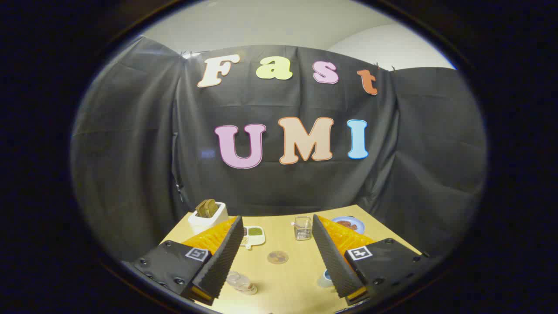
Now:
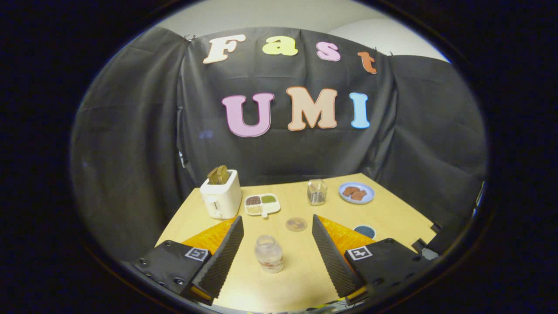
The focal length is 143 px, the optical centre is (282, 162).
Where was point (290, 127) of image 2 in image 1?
[282, 161]
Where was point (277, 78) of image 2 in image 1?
[270, 107]
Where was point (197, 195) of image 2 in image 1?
[186, 223]
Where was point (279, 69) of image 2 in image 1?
[272, 96]
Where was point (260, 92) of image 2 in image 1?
[252, 122]
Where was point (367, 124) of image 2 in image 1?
[365, 153]
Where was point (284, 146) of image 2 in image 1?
[276, 178]
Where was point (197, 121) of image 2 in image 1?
[191, 149]
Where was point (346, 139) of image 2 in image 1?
[342, 170]
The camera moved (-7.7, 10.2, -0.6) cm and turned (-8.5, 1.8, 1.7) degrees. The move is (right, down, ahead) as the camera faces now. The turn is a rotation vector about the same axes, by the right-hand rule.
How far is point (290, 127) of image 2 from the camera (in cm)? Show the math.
In image 1: (282, 161)
Lens distortion: too large to triangulate
Depth by eye ~ 85.4 cm
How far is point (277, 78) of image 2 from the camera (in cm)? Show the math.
In image 1: (270, 107)
Lens distortion: too large to triangulate
Depth by eye ~ 72.4 cm
